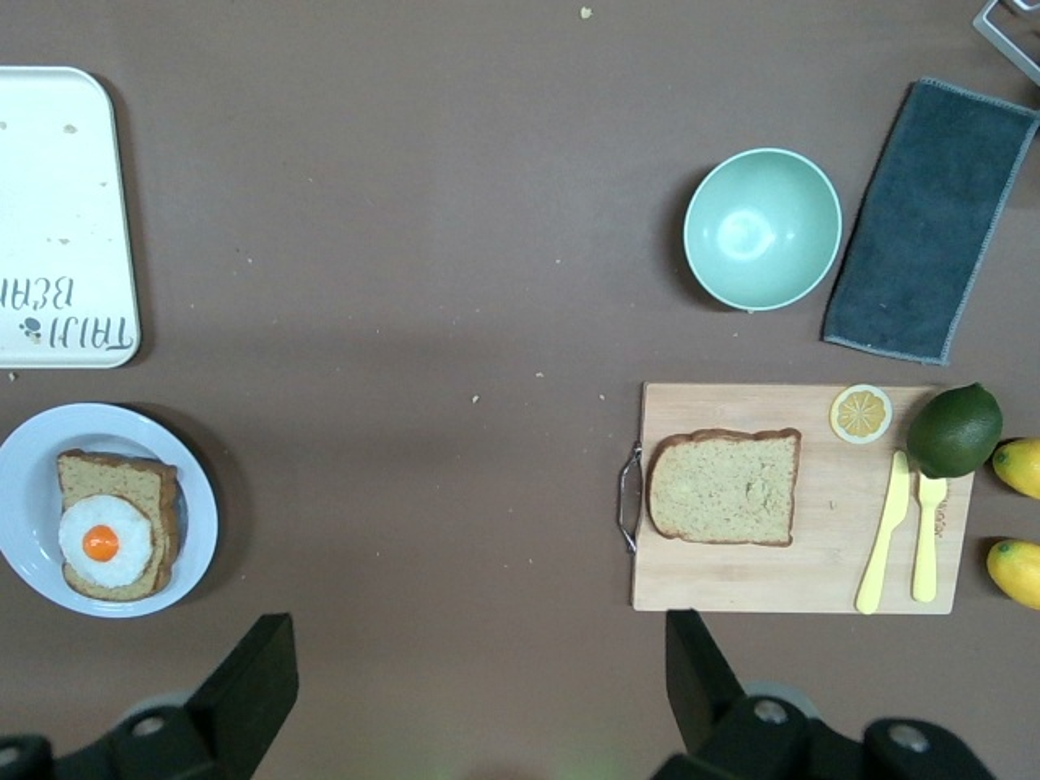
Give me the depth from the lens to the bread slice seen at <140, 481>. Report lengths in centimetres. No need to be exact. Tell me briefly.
Approximately 58 cm.
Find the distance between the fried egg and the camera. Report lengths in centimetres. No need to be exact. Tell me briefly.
59 cm.
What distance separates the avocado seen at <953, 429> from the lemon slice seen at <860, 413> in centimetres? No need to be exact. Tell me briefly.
About 8 cm apart.
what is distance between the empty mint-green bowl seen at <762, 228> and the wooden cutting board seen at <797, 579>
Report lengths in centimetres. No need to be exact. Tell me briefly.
Roughly 35 cm.
